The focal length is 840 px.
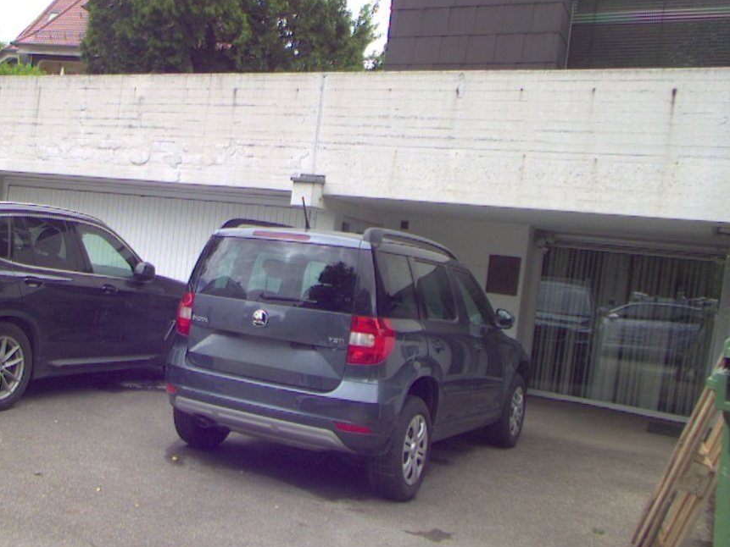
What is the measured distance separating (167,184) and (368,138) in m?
2.60

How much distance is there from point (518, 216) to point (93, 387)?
15.9 ft

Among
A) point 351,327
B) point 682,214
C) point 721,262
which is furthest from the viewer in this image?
point 721,262

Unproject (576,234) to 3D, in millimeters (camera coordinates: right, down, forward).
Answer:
(2572, -471, 11295)

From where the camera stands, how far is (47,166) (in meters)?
10.8

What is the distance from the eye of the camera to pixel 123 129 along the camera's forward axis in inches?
408

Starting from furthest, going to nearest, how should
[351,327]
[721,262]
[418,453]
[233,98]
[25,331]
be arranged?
[721,262], [233,98], [25,331], [418,453], [351,327]

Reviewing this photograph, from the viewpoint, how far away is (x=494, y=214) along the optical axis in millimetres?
9550

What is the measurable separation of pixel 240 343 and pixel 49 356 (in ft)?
7.52

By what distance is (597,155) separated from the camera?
8.53 meters

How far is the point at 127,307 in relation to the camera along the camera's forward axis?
761 cm

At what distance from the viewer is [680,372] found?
36.4 ft

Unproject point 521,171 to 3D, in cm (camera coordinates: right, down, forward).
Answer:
(148, -97, 876)

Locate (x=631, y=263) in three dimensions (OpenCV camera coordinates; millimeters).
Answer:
(3193, -113, 11243)

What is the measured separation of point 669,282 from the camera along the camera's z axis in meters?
11.0

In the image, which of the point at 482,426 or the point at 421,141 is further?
the point at 421,141

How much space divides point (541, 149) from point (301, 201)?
247 cm

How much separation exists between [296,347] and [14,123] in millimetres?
7619

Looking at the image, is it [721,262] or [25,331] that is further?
[721,262]

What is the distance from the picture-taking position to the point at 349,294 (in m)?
5.19

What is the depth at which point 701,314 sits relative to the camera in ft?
36.0

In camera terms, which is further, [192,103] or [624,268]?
[624,268]

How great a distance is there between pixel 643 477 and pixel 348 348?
3386mm
